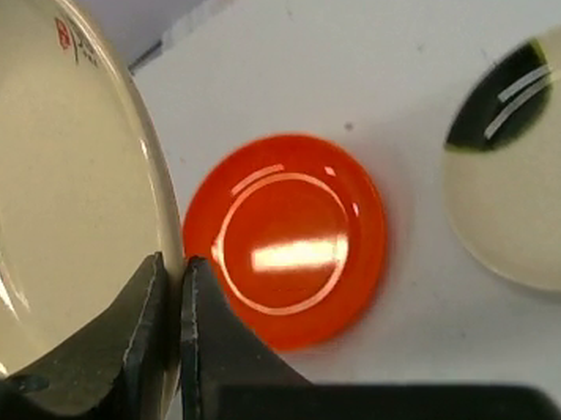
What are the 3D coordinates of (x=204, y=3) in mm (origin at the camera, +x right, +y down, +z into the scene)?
(-89, -240, 709)

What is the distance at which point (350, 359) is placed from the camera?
394 mm

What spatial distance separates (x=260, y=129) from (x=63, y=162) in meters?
0.361

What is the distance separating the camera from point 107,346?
0.281 ft

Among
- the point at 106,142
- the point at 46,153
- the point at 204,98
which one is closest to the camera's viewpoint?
the point at 106,142

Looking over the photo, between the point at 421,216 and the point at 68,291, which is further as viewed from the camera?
the point at 421,216

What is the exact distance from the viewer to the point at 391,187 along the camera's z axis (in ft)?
1.371

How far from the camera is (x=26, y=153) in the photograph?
199 mm

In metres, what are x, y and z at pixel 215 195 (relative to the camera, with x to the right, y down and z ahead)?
(-0.054, -0.012, 0.503)

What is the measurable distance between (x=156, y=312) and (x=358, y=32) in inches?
16.98

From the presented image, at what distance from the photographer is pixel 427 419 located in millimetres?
34

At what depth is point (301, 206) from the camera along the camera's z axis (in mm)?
459

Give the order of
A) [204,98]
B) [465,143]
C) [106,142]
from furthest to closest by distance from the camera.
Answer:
[204,98] > [465,143] > [106,142]

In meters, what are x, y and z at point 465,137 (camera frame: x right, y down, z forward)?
(0.107, -0.042, 0.375)

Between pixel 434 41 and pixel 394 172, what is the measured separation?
9.7 centimetres

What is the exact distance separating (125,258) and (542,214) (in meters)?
0.244

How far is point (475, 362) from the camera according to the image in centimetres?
33.9

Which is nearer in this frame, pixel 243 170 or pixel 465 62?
pixel 465 62

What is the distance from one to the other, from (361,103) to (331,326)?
0.170 metres

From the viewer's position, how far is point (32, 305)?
214 millimetres

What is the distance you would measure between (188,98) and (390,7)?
0.818 feet

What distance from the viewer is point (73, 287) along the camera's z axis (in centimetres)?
19.5
